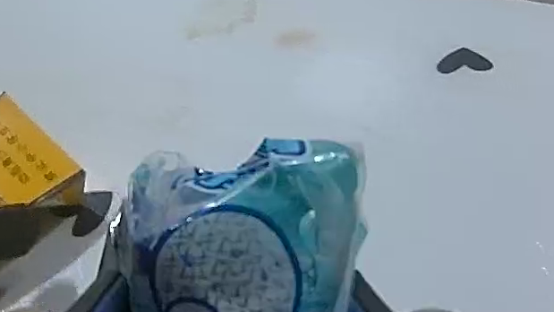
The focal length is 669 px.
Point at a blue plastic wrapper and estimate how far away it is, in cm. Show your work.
Location: (247, 289)
Edge pixels: (129, 298), (349, 307)
Apparent span = sqrt((349 - 129)^2 + (307 - 298)^2) = 220 px
Physical span ≈ 4.0 cm
Distance = focal length * physical span / apparent span = 669 * 4.0 / 220 = 12.2 cm
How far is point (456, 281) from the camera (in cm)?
20.2
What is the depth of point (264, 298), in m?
0.112
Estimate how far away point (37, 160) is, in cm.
24.0
